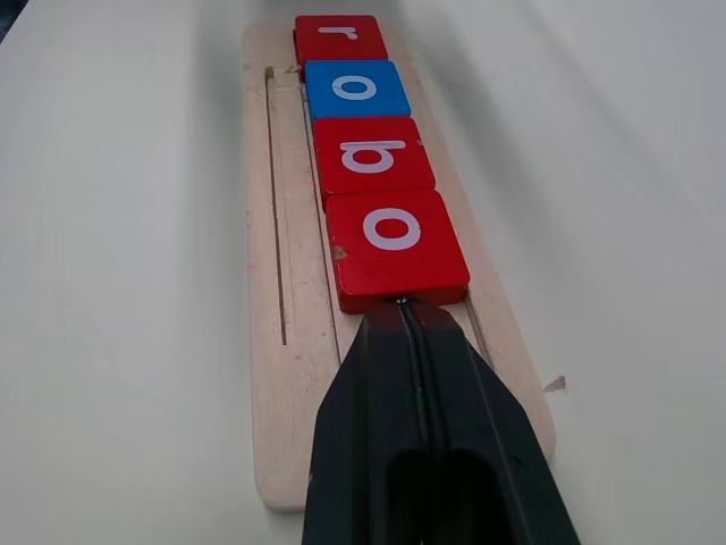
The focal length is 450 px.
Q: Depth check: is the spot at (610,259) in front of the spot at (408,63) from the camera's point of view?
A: Yes
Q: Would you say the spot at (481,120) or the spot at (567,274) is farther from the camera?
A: The spot at (481,120)
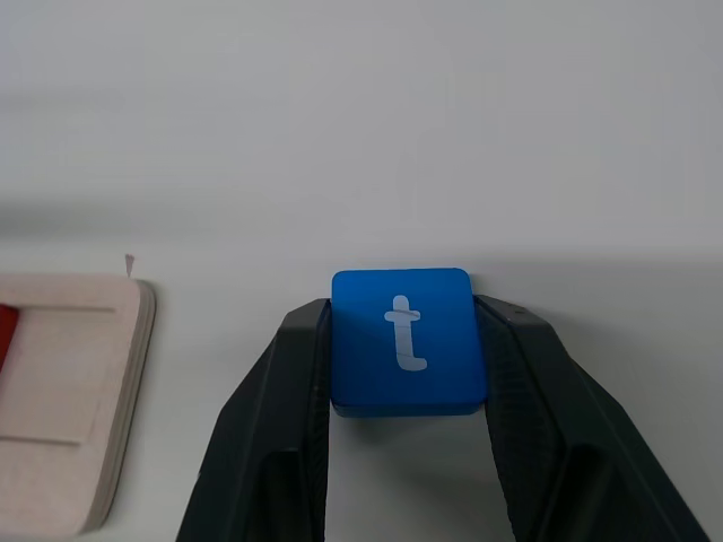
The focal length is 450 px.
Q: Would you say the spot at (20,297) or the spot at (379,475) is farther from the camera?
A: The spot at (20,297)
